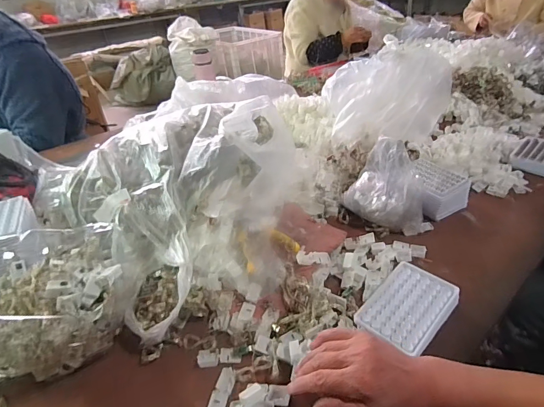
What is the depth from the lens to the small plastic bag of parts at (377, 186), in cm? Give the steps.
Edges: (384, 137), (384, 229)
Actual size across the view ≈ 17.3 cm
Size in pixels = 229 − 137 = 92 px
Focal length ≈ 360 px
Depth = focal length × actual size ÷ size in pixels = 360 × 17.3 ÷ 92 = 67.7 cm
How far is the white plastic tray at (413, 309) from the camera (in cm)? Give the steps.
Edges: (431, 273), (383, 340)
Actual size across the view ≈ 11.7 cm
Size in pixels = √((431 − 383)² + (340 − 273)²) = 82 px
Depth = focal length × actual size ÷ size in pixels = 360 × 11.7 ÷ 82 = 51.4 cm
